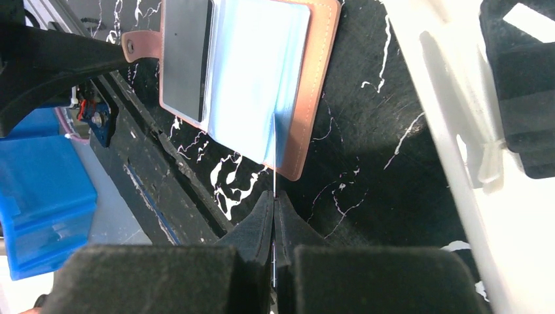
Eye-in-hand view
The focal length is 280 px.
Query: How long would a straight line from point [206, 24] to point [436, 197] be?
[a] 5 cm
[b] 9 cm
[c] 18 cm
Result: c
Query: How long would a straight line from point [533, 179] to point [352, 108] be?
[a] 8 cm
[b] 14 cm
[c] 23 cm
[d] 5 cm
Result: a
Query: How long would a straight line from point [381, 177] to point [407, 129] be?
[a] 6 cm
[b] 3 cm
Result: b
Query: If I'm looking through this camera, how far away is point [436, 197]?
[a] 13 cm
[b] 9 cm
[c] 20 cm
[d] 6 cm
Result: a
